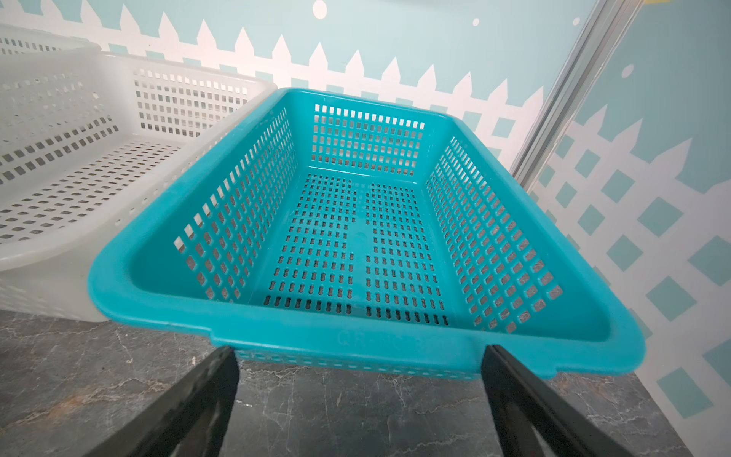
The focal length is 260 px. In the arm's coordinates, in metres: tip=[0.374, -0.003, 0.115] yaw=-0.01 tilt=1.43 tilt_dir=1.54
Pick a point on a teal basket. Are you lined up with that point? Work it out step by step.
Teal basket: at (348, 242)
Going straight down, the gripper lands at: (360, 369)
Error right in the picture ~ -0.002 m
Error up in the picture ~ 0.184 m
Picture right, in the arm's axes = (cos(yaw), sin(yaw)) = (cos(-0.01), sin(-0.01)) = (1.000, -0.010)
Picture up, in the arm's axes = (-sin(yaw), cos(yaw)) = (0.010, 1.000)
Move = error right * picture right + error up * picture up = -0.002 * (1.000, -0.010) + 0.184 * (0.010, 1.000) = (0.000, 0.184) m
Goal = tip + move = (0.374, -0.003) + (0.000, 0.184) = (0.374, 0.181) m
Length of the move = sqrt(0.000**2 + 0.184**2) = 0.184 m
Lined up (within 0.02 m)? 0.184 >= 0.02, so no
